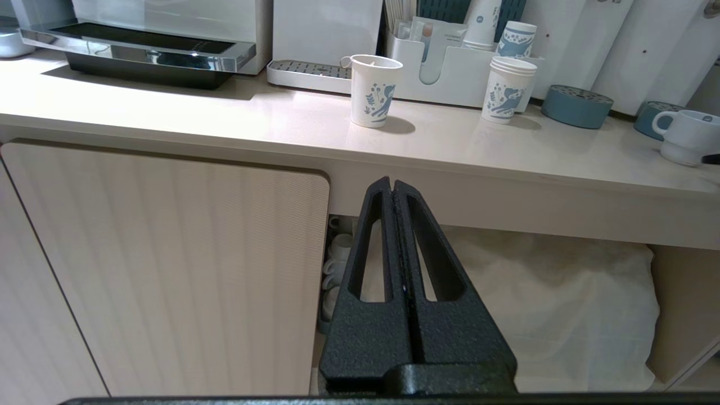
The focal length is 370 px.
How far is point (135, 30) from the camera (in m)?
0.617
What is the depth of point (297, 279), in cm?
58.4
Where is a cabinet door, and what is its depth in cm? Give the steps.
Location: (169, 265)
Edge pixels: (52, 266), (315, 294)
Size in pixels = √((315 - 52)² + (294 - 266)²) = 264 px
True size ≈ 40.2 cm
Depth = focal length × true size / size in pixels = 370 × 40.2 / 264 = 56.3 cm
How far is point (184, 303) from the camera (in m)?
0.605
